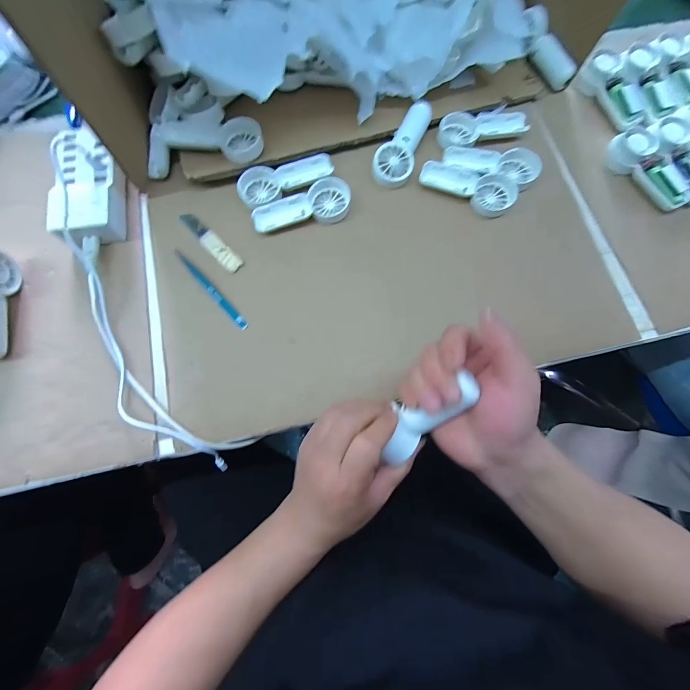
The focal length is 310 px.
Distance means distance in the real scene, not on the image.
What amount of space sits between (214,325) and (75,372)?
14.8 cm

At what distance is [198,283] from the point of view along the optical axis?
13.63 inches

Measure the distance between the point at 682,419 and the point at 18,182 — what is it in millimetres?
1086

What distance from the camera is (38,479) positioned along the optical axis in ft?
0.98

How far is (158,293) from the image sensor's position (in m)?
0.35

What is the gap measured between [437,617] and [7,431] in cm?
42.0

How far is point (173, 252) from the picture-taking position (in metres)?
0.35

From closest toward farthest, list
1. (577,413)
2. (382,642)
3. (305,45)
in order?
(382,642), (305,45), (577,413)

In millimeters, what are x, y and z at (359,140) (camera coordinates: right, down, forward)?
(18, -251, 385)

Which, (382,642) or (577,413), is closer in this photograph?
(382,642)

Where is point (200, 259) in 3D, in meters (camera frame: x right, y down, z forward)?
(-0.162, -0.097, 0.354)

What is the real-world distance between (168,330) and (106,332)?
5.8cm

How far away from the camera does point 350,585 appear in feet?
0.85

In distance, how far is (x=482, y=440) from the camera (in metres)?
0.24

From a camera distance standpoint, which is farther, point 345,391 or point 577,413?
point 577,413

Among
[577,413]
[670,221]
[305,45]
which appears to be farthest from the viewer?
[577,413]

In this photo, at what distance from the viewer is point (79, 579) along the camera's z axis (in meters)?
0.78

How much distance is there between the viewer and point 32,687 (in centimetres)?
73.4

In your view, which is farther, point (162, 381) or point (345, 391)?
point (345, 391)

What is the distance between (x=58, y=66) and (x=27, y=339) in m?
0.26

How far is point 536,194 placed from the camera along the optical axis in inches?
15.38

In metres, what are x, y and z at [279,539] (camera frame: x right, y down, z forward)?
(-0.055, 0.165, 0.267)

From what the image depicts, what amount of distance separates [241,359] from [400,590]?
265 mm
